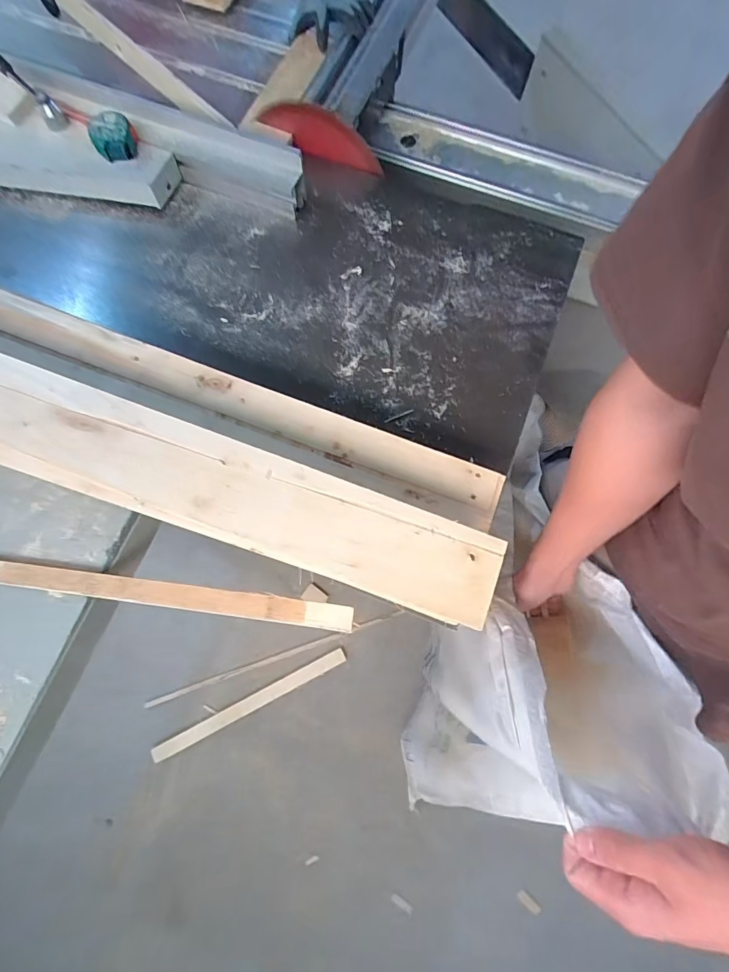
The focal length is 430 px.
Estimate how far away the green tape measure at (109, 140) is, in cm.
67.8
